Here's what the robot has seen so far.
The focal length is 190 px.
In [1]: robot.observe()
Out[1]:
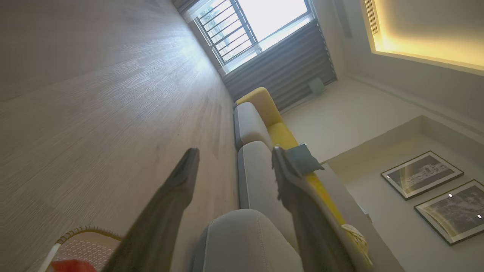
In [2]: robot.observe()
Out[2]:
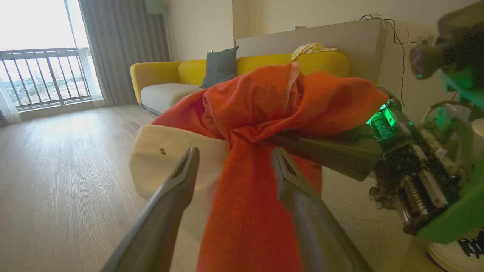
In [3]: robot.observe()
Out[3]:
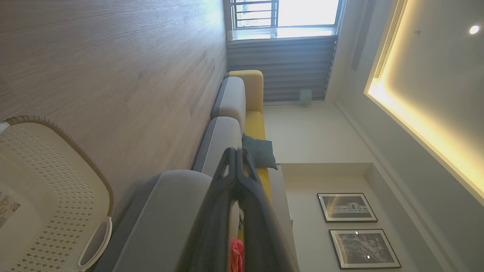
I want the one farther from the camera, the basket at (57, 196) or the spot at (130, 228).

the spot at (130, 228)

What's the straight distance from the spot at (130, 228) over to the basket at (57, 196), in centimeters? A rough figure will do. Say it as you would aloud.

twenty-three centimetres

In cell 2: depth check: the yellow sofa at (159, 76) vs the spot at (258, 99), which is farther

the yellow sofa at (159, 76)

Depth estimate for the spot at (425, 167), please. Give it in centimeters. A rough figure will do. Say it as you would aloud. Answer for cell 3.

one hundred ninety centimetres

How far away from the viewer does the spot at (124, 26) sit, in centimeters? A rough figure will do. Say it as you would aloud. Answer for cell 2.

two hundred eighty-five centimetres

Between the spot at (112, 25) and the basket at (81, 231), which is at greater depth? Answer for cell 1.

the spot at (112, 25)

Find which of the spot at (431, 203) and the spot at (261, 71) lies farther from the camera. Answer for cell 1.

the spot at (261, 71)

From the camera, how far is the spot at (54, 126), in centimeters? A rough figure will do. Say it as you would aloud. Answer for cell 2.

two hundred nine centimetres

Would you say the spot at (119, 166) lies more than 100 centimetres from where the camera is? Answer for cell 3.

no

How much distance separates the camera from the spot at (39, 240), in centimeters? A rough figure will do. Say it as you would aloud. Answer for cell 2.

seventy centimetres

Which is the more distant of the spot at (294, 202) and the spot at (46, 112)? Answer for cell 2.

the spot at (46, 112)

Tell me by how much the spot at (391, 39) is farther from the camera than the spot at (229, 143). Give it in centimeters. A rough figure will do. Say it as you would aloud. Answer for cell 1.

forty-two centimetres

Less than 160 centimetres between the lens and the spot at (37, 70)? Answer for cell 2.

no

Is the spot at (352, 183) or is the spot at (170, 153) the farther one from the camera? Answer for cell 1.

the spot at (352, 183)

